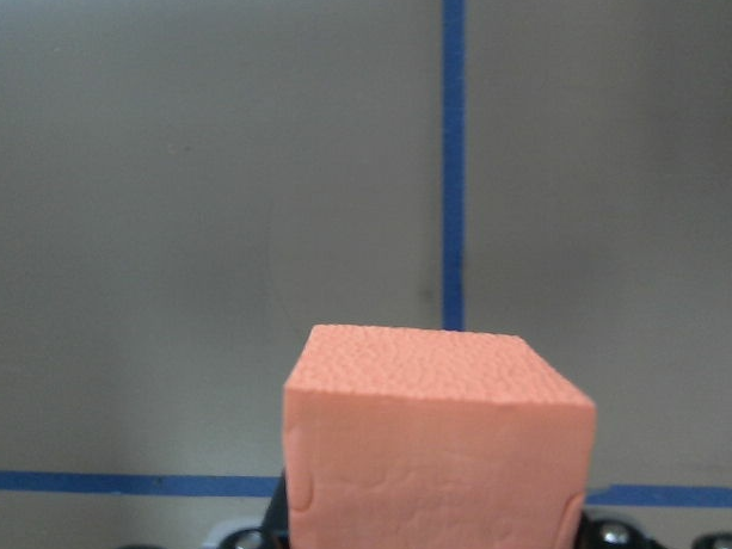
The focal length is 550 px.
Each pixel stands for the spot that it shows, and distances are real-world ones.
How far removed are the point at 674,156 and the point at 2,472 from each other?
1.120 feet

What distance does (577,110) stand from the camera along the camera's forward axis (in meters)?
0.241

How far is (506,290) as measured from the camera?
0.807 ft

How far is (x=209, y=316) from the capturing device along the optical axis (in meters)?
0.255

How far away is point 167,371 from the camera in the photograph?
0.257 meters

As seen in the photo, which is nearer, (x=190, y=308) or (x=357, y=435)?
(x=357, y=435)

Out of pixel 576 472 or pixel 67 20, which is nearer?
pixel 576 472

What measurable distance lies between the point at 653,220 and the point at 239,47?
0.198 meters

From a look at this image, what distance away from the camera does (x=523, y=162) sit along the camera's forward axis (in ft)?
0.798

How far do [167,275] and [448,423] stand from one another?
0.188 meters

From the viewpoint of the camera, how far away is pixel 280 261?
0.252 m

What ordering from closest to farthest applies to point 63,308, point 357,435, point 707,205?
point 357,435, point 707,205, point 63,308

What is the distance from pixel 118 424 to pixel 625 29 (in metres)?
0.288

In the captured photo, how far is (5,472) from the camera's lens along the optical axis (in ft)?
0.867

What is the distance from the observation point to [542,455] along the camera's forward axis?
0.336ft

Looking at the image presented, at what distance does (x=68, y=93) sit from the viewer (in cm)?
25.5

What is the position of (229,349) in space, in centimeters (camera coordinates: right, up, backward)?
(-6.3, -3.4, -25.5)

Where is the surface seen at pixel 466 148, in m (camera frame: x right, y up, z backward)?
(0.044, 0.056, -0.245)

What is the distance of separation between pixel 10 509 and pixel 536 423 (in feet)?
0.897

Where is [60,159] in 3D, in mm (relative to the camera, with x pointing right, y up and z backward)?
(-141, 53, -256)

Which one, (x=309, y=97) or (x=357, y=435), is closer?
(x=357, y=435)

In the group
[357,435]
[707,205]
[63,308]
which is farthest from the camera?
[63,308]

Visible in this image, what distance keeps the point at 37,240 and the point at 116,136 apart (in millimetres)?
61
